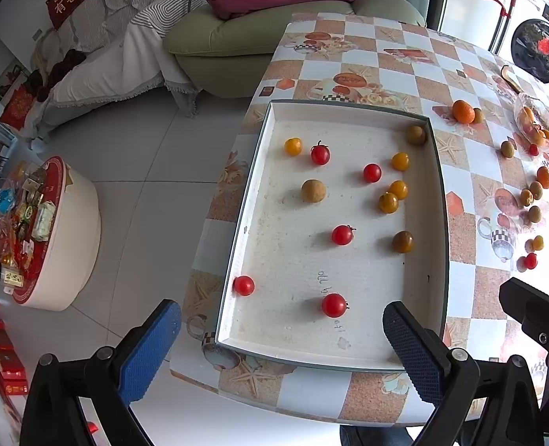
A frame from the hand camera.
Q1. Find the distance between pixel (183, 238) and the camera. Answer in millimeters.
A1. Looks like 933 mm.

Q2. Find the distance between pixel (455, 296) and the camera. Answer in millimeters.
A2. Looks like 202 mm.

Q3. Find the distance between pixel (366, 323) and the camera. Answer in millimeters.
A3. Looks like 209 mm.

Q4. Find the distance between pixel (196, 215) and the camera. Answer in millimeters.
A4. Looks like 956 mm.

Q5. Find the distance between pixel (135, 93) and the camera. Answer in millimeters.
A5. Looks like 1078 mm.

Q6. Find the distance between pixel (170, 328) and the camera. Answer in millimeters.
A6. Looks like 91 mm.

